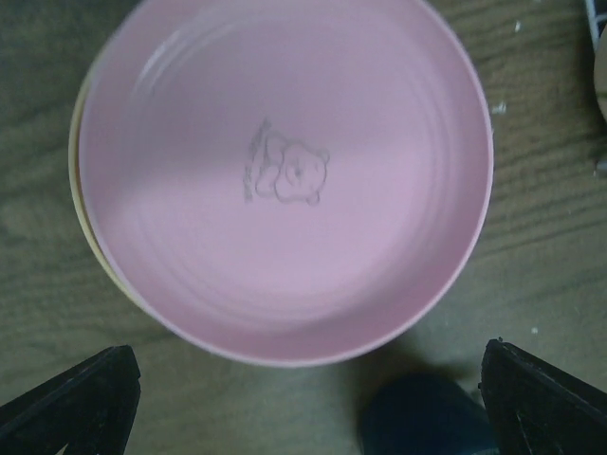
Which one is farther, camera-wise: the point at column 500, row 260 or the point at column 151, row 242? the point at column 500, row 260
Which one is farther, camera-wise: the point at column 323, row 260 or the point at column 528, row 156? the point at column 528, row 156
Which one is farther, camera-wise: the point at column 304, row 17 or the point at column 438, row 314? the point at column 438, row 314
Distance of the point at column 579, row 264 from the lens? 10.3 inches
